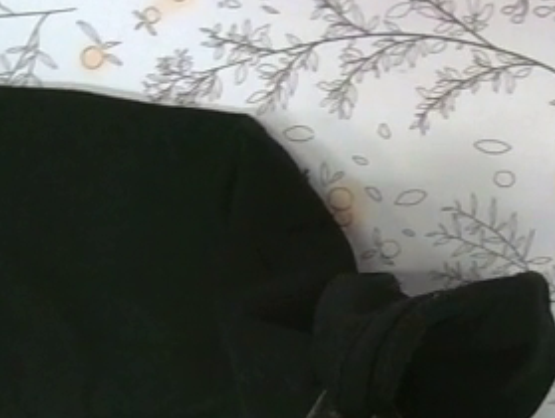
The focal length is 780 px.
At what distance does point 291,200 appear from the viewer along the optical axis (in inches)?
10.58

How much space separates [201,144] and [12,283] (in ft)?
0.31

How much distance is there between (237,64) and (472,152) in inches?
3.44

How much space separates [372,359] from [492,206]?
0.451 ft

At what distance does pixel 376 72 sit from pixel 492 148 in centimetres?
4.6

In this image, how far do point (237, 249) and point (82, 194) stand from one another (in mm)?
66

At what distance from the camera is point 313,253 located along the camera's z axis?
26.3 centimetres

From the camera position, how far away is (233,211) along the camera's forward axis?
0.28 metres

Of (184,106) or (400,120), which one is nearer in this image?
(400,120)

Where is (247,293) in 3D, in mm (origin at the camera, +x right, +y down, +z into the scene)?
(-10, 29, 266)

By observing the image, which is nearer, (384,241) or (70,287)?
(384,241)

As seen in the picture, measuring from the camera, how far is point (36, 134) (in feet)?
1.00

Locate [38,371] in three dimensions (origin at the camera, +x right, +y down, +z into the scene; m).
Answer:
(-0.091, 0.063, 0.306)

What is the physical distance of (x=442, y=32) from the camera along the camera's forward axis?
26.0 centimetres

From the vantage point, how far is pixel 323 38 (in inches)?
10.75

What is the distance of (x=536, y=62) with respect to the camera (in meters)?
0.25

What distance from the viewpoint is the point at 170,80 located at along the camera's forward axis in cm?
29.2

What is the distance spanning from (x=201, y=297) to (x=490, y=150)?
11.3cm

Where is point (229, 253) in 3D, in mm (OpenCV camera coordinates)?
(-16, 16, 275)

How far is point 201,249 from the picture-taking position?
28.2cm
